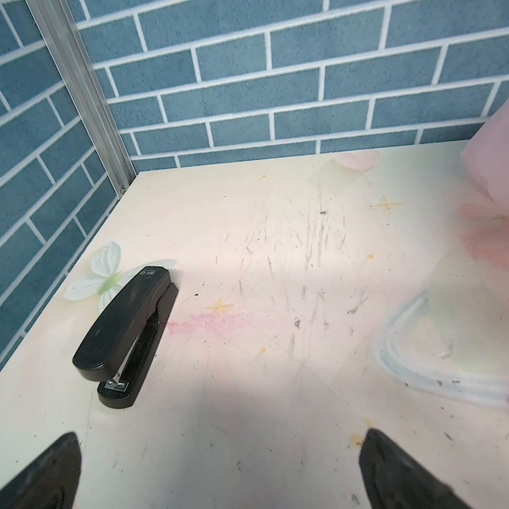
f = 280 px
[request] Looking at this photo, what's the depth of the black stapler at (126,335), in centimeters?
[reply] 19.5 centimeters.
[request] With respect to the gripper, is the black stapler at (126,335) located on the left or on the right?
[reply] Left.
